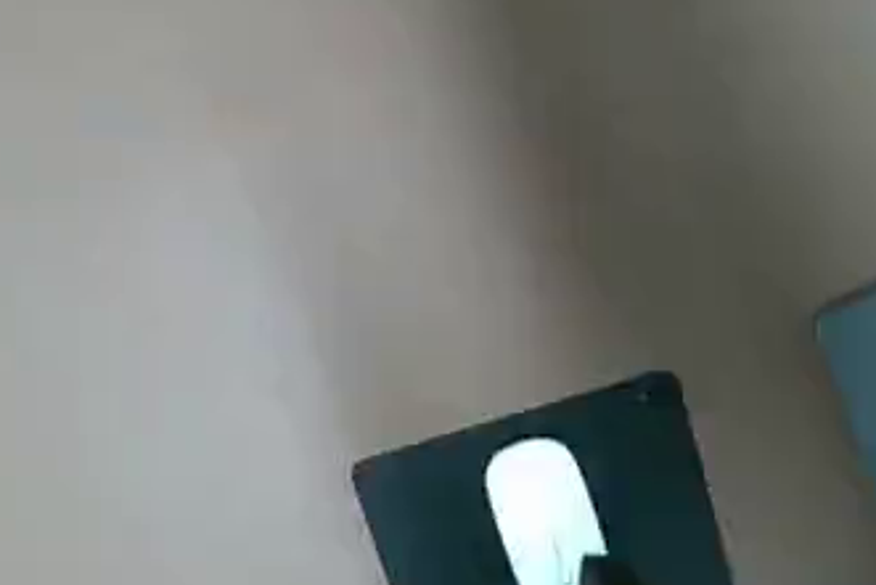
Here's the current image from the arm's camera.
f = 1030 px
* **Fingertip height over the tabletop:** 453 mm
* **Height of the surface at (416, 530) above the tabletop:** 0 mm
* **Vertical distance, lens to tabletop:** 594 mm
